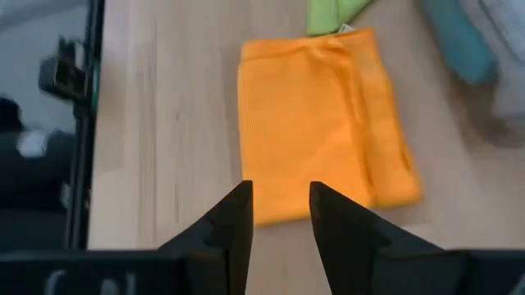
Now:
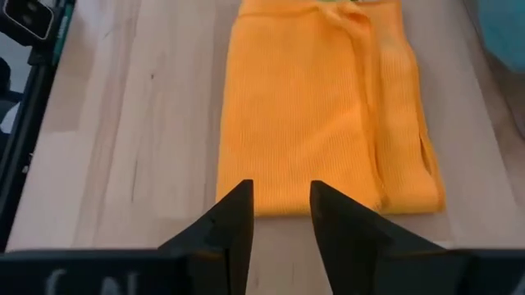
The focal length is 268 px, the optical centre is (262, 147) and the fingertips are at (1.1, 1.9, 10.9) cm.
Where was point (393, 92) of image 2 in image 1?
[374, 108]
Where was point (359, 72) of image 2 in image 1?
[346, 95]
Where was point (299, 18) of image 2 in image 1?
[290, 57]
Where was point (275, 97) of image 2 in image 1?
[280, 124]
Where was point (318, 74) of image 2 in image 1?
[312, 102]
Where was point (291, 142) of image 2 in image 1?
[297, 159]
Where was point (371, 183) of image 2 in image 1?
[363, 187]
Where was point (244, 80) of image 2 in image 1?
[253, 114]
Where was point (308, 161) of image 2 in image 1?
[312, 174]
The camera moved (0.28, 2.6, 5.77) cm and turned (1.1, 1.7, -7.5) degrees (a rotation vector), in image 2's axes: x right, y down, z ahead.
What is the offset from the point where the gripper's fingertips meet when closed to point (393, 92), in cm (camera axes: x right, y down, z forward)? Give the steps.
Same point in image 1: (374, 108)
Lens distortion: small
Without the rotation = (374, 108) rotated by (-1.1, -1.7, 7.5) degrees = (368, 128)
Disparity in y = 128 - 92 = 36 px
Pixels from centre = 128 - 147 = -19 px
Depth = (focal length × move down - pixels from centre × move ahead) / disparity = (268 × 2.6 - (-19) × 5.77) / 36 = (696.8 - (-109.63)) / 36 = 806.43 / 36 = 22.4 cm
Right of the camera = (x - centre x) × depth / focal length = (393 - 262) × 22.4 / 268 = 10.9 cm
Down from the camera = (y - centre y) × depth / focal length = (92 - 147) × 22.4 / 268 = -4.6 cm
From the fingertips = (right, down, depth) - fingertips = (10.9, -4.6, 22.4) - (1.1, 1.9, 10.9) = (9.8, -6.5, 11.5) cm
If I closed now, would that point be between the fingertips? no
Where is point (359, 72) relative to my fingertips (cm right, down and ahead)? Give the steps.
Same point in image 1: (346, 95)
Lens distortion: small
Without the rotation = (346, 95) rotated by (-1.1, -1.7, 7.5) degrees = (343, 111)
Disparity in y = 111 - 72 = 39 px
Pixels from centre = 111 - 147 = -36 px
Depth = (focal length × move down - pixels from centre × move ahead) / disparity = (268 × 2.6 - (-36) × 5.77) / 39 = (696.8 - (-207.72)) / 39 = 904.52 / 39 = 23.2 cm
Right of the camera = (x - centre x) × depth / focal length = (359 - 262) × 23.2 / 268 = 8.4 cm
Down from the camera = (y - centre y) × depth / focal length = (72 - 147) × 23.2 / 268 = -6.5 cm
From the fingertips = (right, down, depth) - fingertips = (8.4, -6.5, 23.2) - (1.1, 1.9, 10.9) = (7.3, -8.4, 12.3) cm
If I closed now, would that point be between the fingertips? no
